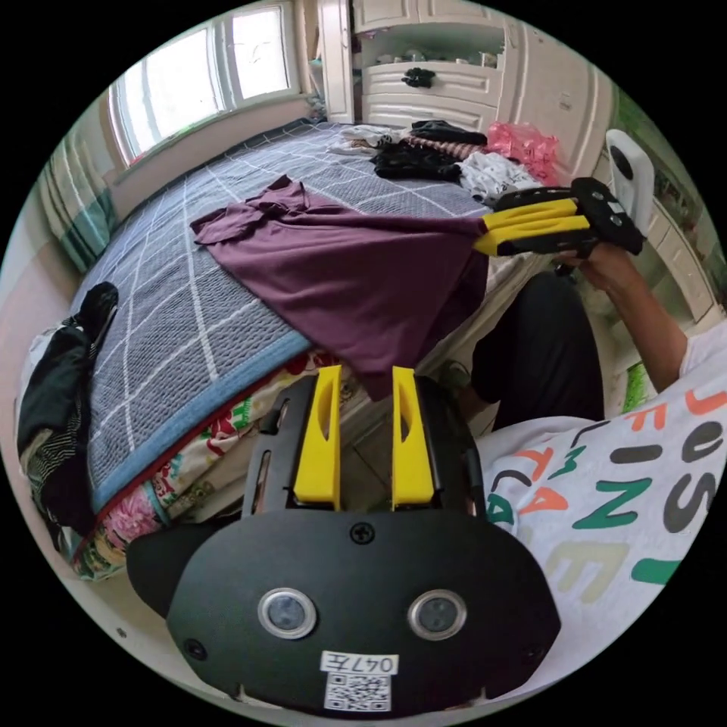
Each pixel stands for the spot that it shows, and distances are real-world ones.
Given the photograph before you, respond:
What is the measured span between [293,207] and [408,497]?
0.54 meters

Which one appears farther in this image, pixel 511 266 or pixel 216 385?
pixel 511 266

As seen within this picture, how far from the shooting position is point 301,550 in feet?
0.14

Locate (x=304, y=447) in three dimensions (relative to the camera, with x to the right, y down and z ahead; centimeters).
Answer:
(-2.3, 3.0, 7.5)

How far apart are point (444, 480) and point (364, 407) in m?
0.19

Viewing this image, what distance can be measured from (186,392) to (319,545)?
10.69 inches

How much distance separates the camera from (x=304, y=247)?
0.30 m

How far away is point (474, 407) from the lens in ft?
1.74

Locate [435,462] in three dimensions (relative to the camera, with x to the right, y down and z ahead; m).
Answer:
(0.025, 0.034, 0.071)

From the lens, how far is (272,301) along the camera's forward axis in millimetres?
261

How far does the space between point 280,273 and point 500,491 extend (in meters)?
0.38

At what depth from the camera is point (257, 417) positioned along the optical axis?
0.21 m

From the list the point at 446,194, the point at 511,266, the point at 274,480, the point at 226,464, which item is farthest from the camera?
the point at 446,194

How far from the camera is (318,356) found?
0.797ft

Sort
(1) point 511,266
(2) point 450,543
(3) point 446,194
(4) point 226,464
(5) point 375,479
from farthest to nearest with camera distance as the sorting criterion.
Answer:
(5) point 375,479 > (3) point 446,194 > (1) point 511,266 > (4) point 226,464 > (2) point 450,543

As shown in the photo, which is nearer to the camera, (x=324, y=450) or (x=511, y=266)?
(x=324, y=450)

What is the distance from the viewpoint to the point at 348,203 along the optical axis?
0.40m

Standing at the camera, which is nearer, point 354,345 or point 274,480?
point 274,480

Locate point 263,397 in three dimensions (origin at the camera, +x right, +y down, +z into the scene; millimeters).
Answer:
(-114, 30, 216)

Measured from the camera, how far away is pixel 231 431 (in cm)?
20.0

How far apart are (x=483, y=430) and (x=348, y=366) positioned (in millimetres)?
628

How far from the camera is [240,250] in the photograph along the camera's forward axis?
0.31 metres
